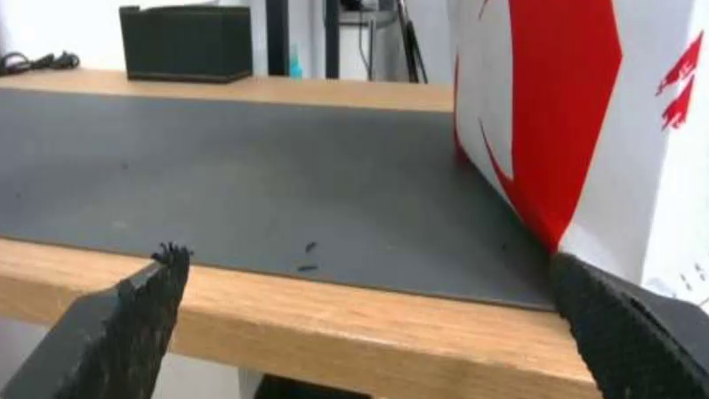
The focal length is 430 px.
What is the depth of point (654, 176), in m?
0.17
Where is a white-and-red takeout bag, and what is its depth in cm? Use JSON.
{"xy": [608, 55], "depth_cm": 17.3}
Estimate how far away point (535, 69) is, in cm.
21.0
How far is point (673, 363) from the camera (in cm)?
8.1
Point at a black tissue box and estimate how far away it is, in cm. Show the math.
Position in the image: (172, 42)
Edges: (124, 44), (251, 44)
Size in the image = 251 - 124 = 127 px
True size ~ 22.6 cm
Distance = focal length * true size / size in the image = 430 * 22.6 / 127 = 76.5 cm
